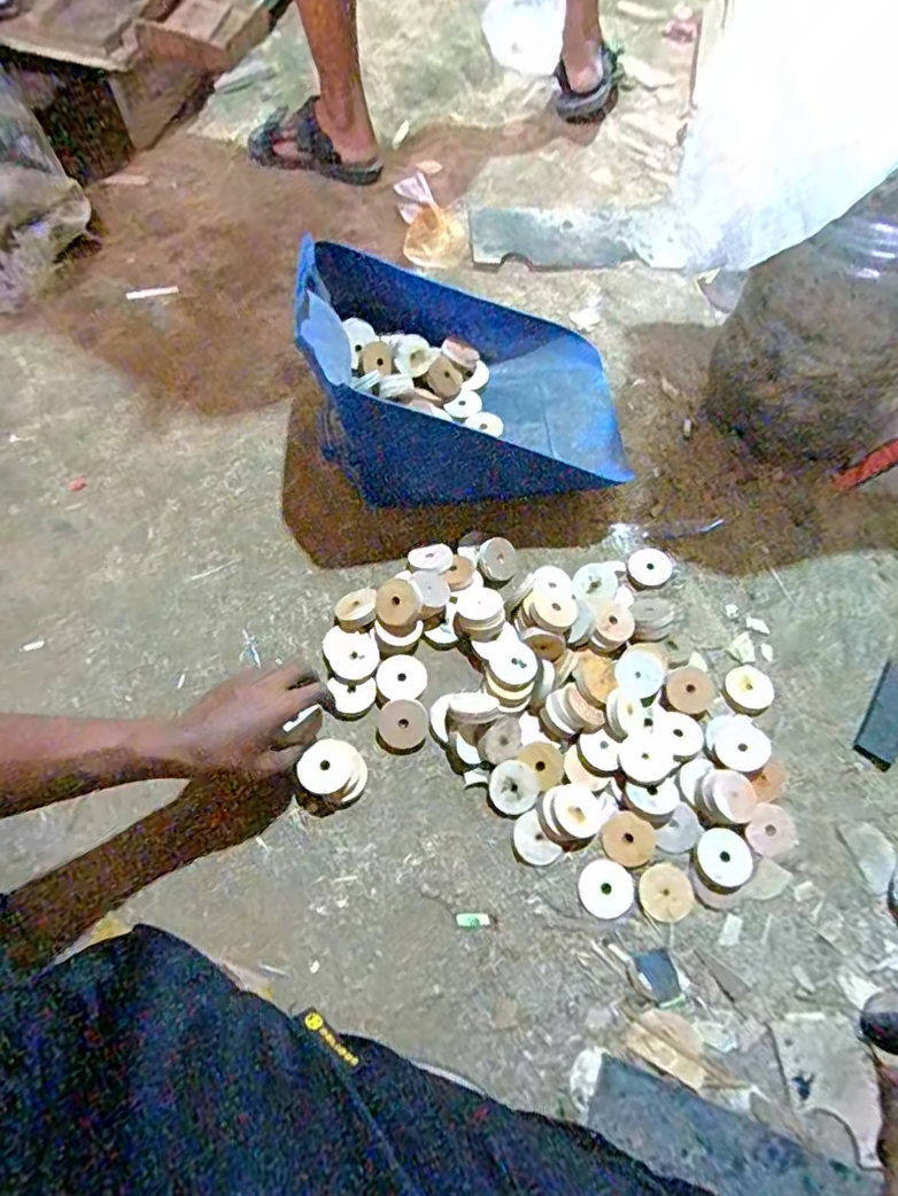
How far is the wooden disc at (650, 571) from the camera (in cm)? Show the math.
Endpoints: (626, 568), (674, 568)
Physical size ≈ 5.9 cm
Size in the image = 674 − 626 = 48 px
Focal length ≈ 640 px
Depth = focal length × physical size / size in the image = 640 × 5.9 / 48 = 78.7 cm
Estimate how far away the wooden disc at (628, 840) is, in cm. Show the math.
Endpoints: (628, 811), (628, 870)
Physical size ≈ 5.9 cm
Size in the image = 870 − 811 = 59 px
Depth = focal length × physical size / size in the image = 640 × 5.9 / 59 = 64.0 cm
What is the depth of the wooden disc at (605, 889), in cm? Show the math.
Endpoints: (605, 858), (605, 920)
Physical size ≈ 6.0 cm
Size in the image = 920 − 858 = 62 px
Depth = focal length × physical size / size in the image = 640 × 6.0 / 62 = 61.9 cm
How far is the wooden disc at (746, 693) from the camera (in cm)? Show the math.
Endpoints: (723, 690), (774, 690)
Physical size ≈ 5.8 cm
Size in the image = 774 − 723 = 51 px
Depth = focal length × physical size / size in the image = 640 × 5.8 / 51 = 72.8 cm
